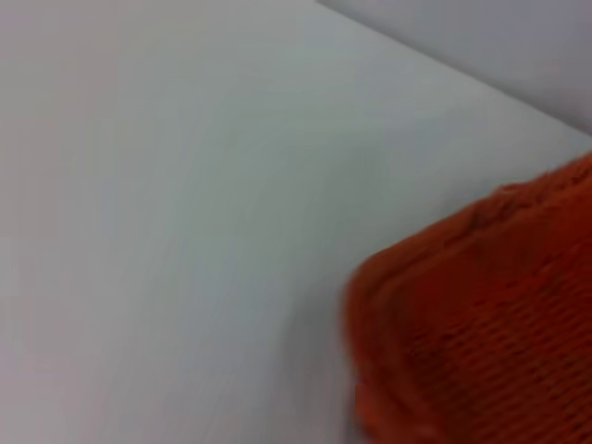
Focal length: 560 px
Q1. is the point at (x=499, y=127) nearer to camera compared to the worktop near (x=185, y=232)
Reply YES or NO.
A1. NO

